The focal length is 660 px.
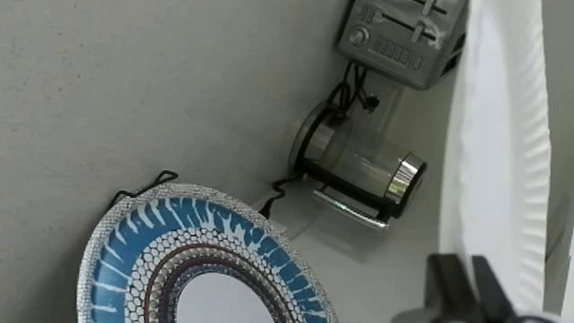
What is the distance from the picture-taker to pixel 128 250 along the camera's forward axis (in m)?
0.792

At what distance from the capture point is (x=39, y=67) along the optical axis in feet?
1.940

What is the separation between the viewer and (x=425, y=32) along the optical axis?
1.129 metres

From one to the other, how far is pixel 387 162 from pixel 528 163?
1.109 metres

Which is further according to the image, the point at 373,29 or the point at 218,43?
the point at 373,29

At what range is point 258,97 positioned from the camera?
3.416ft

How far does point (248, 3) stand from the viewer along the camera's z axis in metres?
0.868

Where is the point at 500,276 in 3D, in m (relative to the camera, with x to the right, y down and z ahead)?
(0.055, 0.029, 0.163)

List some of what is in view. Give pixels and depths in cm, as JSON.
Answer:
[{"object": "fluted white round plate", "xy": [499, 106], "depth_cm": 17.3}]

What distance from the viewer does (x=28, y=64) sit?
57.7cm

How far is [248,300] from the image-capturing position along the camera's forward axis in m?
0.893

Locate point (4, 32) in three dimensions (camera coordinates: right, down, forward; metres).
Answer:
(-0.218, -0.098, 0.538)

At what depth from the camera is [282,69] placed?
1.078 m

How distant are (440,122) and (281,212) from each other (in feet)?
1.382

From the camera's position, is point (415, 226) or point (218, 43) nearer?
point (218, 43)

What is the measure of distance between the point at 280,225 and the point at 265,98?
0.926 ft

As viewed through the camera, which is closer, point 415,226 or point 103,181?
point 103,181

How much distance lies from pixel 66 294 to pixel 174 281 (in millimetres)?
131
